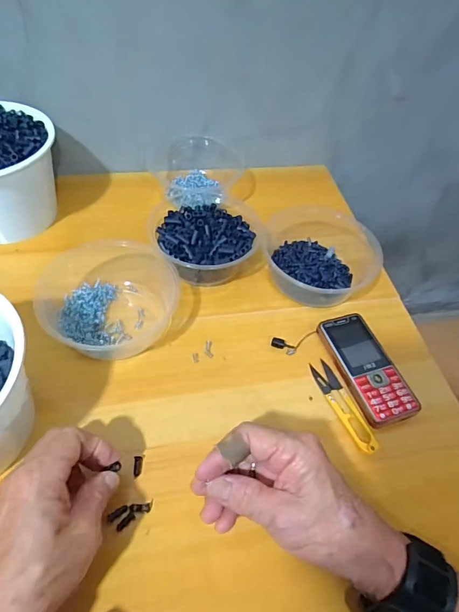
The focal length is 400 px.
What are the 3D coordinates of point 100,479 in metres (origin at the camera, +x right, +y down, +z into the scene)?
(-0.100, 0.135, 0.312)

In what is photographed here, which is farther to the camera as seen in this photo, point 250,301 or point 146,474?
point 250,301

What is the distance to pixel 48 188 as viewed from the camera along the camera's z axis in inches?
20.86

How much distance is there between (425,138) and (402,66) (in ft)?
0.500

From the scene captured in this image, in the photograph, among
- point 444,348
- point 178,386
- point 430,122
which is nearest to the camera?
point 178,386

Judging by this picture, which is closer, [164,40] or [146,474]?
[146,474]

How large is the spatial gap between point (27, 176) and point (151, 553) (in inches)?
17.12

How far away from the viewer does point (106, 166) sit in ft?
2.041

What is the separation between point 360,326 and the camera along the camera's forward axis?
1.512ft

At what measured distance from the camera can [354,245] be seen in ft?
1.848

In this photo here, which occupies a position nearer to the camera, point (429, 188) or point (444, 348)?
point (429, 188)

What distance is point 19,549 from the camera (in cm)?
24.3

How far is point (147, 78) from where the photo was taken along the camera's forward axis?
0.554 m

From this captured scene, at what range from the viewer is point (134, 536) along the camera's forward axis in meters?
0.329

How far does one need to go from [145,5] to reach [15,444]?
0.520 metres

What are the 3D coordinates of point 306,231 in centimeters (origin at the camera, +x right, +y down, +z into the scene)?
(10.8, -10.5, 56.5)

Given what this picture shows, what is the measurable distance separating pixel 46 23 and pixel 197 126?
22.4 cm

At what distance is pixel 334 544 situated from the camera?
26.2 cm

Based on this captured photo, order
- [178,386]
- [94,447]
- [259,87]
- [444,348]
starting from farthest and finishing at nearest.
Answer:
1. [444,348]
2. [259,87]
3. [178,386]
4. [94,447]

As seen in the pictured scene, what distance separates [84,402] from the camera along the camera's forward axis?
429 millimetres

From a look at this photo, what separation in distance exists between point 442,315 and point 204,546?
107.8 centimetres

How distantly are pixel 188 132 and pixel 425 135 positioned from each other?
1.358 ft

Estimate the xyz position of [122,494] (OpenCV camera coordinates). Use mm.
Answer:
(-92, 162, 344)
